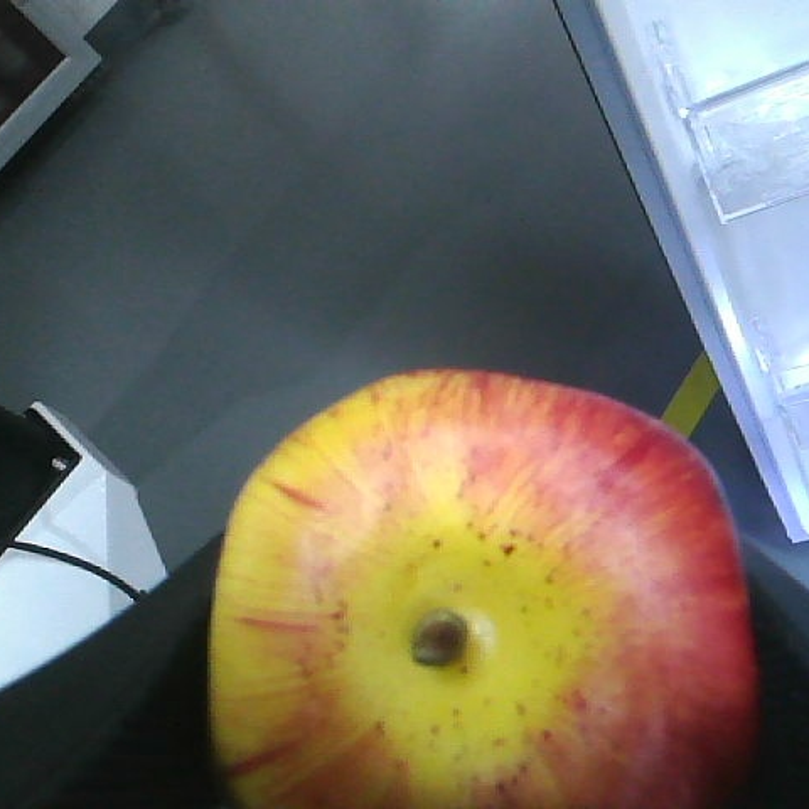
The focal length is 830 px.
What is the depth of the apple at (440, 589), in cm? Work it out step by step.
True size ≈ 5.9 cm
Edges: (216, 589), (745, 589)
Size in the image = 745 − 216 = 529 px
Distance from the camera = focal length × true size ÷ size in the image = 830 × 5.9 ÷ 529 = 9.3 cm
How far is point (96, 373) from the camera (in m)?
1.978
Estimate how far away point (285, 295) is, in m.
1.828
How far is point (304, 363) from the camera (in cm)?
167.1
